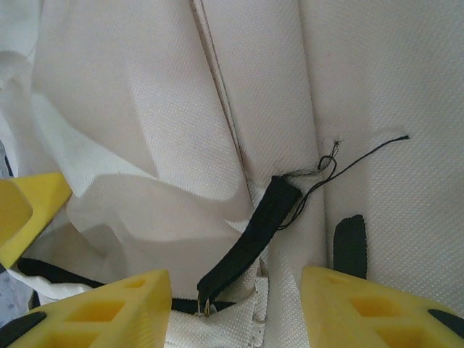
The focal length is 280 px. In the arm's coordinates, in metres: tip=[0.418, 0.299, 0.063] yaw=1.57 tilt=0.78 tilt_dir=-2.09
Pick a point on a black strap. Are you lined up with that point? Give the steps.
Black strap: at (280, 197)
Going straight down, the gripper lands at: (243, 277)
Gap right in the picture: about 0.012 m
Gap up in the picture: about 0.028 m
Picture right, in the arm's axes = (cos(yaw), sin(yaw)) = (cos(1.57), sin(1.57)) = (0.001, 1.000)
Picture up, in the arm's axes = (-sin(yaw), cos(yaw)) = (-1.000, 0.001)
Move = gap right * picture right + gap up * picture up = 0.012 * (0.001, 1.000) + 0.028 * (-1.000, 0.001) = (-0.028, 0.012) m
Goal = tip + move = (0.418, 0.299) + (-0.028, 0.012) = (0.390, 0.311) m
Distance to move = sqrt((-0.028)^2 + 0.012^2) = 0.030 m
Lined up (within 0.02 m)? 0.030 >= 0.02, so no
